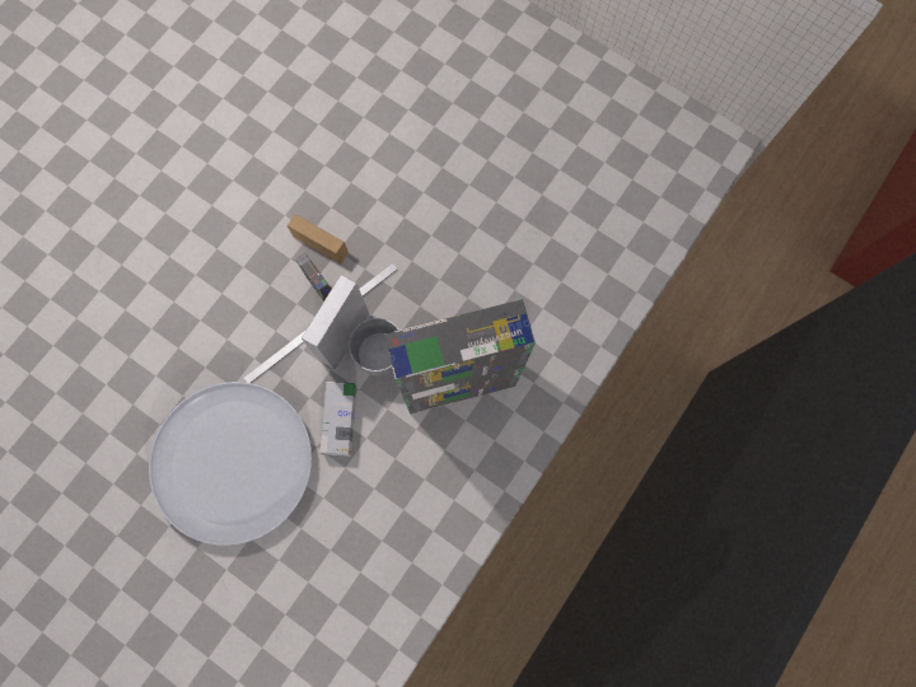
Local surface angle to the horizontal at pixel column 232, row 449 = 0 degrees
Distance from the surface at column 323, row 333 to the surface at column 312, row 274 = 10 cm
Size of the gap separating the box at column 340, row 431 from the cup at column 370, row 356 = 2 cm
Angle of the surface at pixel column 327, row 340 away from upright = 1 degree
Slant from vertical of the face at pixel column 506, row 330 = 90 degrees
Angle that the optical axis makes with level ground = 77 degrees
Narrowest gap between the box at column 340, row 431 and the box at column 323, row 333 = 2 cm
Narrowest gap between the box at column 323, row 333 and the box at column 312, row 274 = 2 cm
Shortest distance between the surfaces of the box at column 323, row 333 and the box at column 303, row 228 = 6 cm
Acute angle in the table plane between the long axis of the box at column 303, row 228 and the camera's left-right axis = 31 degrees
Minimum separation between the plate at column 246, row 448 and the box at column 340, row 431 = 1 cm
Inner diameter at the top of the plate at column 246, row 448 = 19 cm
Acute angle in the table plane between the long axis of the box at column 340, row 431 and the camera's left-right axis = 87 degrees
